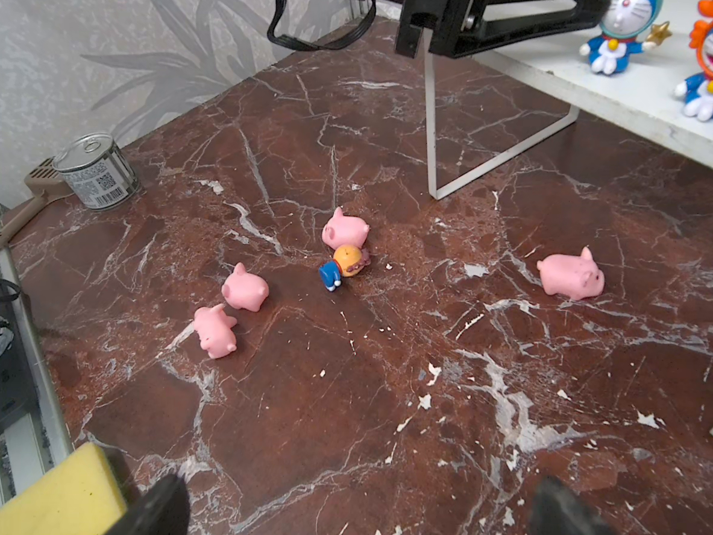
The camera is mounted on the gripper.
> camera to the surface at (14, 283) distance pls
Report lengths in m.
0.459 m from the camera.
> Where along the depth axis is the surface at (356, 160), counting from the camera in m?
Estimated at 0.502 m.
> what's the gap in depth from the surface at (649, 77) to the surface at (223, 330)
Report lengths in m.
The surface at (223, 330) is 0.123 m farther back.
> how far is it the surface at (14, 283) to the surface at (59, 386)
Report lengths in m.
Somewhere around 0.174 m.
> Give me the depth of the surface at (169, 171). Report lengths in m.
Around 0.561 m.
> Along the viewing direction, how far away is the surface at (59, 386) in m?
I'd say 0.366 m.
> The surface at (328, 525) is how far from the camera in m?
I'd estimate 0.262 m.
